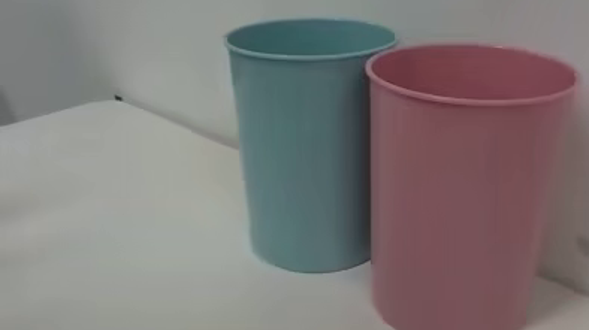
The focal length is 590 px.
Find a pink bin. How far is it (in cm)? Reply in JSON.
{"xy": [462, 166], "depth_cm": 41.5}
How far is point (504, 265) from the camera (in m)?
0.466
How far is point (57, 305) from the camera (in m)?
0.553
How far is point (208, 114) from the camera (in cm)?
88.9
